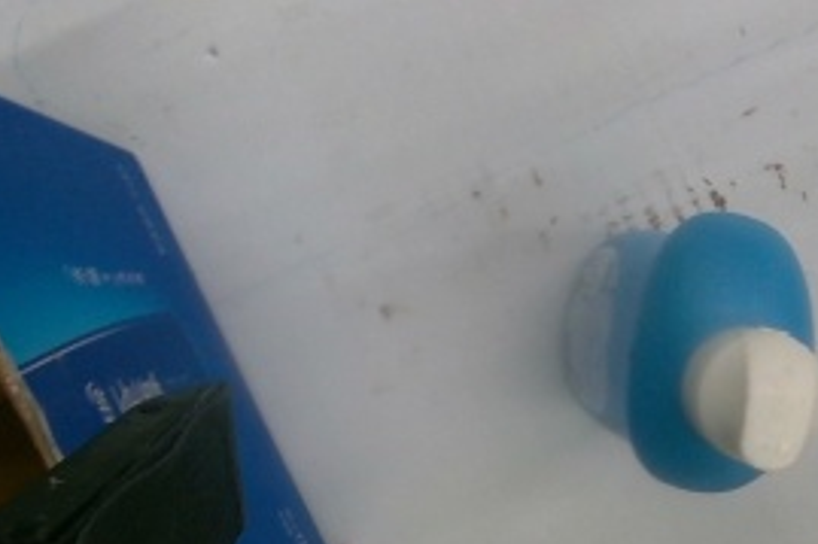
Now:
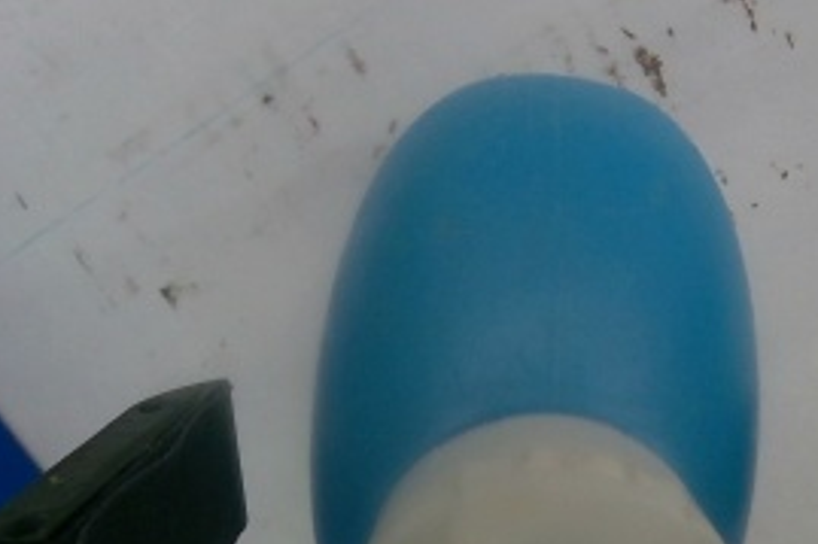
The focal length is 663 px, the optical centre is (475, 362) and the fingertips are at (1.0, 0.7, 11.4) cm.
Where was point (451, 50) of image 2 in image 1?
[597, 178]
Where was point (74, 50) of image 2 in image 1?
[358, 150]
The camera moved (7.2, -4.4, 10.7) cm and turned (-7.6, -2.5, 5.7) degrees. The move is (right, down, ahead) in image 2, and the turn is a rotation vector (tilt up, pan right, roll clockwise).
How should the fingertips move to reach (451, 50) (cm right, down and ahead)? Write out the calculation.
In image 1: (597, 178)
Lens distortion: small
Without the rotation = (597, 178) rotated by (7.6, 2.5, -5.7) degrees = (609, 63)
Disparity in x = 609 − 451 = 158 px
Pixels from centre = 609 − 475 = 134 px
Depth = (focal length × move right − pixels from centre × move ahead) / disparity = (663 × 7.2 − 134 × 10.7) / 158 = (4773.6 − 1433.8) / 158 = 3339.8 / 158 = 21.1 cm
Right of the camera = (x − centre x) × depth / focal length = (451 − 475) × 21.1 / 663 = -0.8 cm
Down from the camera = (y − centre y) × depth / focal length = (50 − 362) × 21.1 / 663 = -9.9 cm
Offset = (right, down, depth) − fingertips = (-0.8, -9.9, 21.1) − (1.0, 0.7, 11.4) = (-1.8, -10.6, 9.7) cm
Between the fingers? no
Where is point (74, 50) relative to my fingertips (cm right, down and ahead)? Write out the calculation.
In image 1: (358, 150)
Lens distortion: small
Without the rotation = (358, 150) rotated by (7.6, 2.5, -5.7) degrees = (356, 62)
Disparity in x = 356 − 74 = 282 px
Pixels from centre = 356 − 475 = -119 px
Depth = (focal length × move right − pixels from centre × move ahead) / disparity = (663 × 7.2 − (-119) × 10.7) / 282 = (4773.6 − (-1273.3)) / 282 = 6046.9 / 282 = 21.4 cm
Right of the camera ≈ -13.1 cm
Down from the camera ≈ -10.2 cm
Offset = (right, down, depth) − fingertips = (-13.1, -10.2, 21.4) − (1.0, 0.7, 11.4) = (-14.1, -10.9, 10.0) cm
Between the fingers? no
